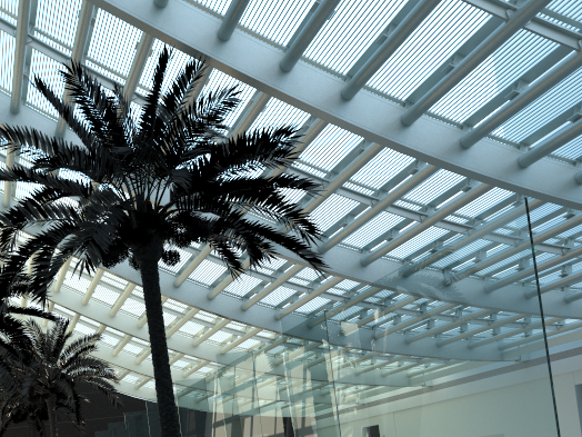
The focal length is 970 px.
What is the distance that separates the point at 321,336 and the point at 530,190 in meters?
5.91

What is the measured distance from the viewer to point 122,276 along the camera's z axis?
2521cm

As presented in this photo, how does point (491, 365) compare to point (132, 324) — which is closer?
point (491, 365)

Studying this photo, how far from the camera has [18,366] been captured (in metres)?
29.8

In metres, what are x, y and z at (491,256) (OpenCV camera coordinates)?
(1.45, 0.29, 7.30)

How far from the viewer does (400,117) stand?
580 inches

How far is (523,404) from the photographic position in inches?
271

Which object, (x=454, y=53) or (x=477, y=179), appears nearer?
(x=454, y=53)

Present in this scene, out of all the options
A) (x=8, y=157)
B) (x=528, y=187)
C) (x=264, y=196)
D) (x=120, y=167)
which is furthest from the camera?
(x=8, y=157)

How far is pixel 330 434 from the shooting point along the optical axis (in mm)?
10111

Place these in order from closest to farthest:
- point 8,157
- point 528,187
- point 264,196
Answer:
point 264,196, point 528,187, point 8,157

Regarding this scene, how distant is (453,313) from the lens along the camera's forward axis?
7.84 meters

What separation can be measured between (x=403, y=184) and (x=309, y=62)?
9.97 ft

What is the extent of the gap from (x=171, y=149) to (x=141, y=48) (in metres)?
2.84

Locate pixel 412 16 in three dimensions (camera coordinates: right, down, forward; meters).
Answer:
(1.41, -2.31, 12.41)

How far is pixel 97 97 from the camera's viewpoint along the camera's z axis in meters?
13.0

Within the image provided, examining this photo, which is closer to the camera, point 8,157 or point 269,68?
point 269,68

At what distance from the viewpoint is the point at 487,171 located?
1493 cm

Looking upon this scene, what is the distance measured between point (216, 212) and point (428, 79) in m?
3.54

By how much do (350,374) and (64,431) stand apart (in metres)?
34.3

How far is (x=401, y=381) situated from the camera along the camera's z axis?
874 centimetres

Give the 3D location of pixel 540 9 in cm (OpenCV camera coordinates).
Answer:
(271, -221, 1165)

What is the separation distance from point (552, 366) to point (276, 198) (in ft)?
51.3
